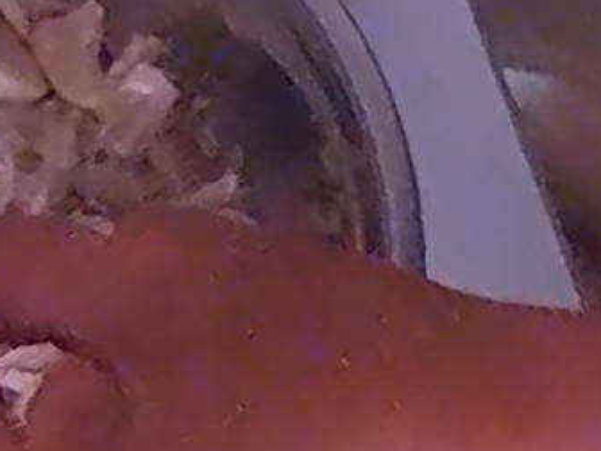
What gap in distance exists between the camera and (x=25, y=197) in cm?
31.7

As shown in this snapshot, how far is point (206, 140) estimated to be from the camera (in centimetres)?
32.0

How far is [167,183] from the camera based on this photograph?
1.052 feet

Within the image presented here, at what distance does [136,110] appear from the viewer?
32.0 centimetres

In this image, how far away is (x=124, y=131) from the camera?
1.052 feet

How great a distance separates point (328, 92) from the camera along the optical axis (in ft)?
0.958

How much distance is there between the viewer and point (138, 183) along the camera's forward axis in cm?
32.2
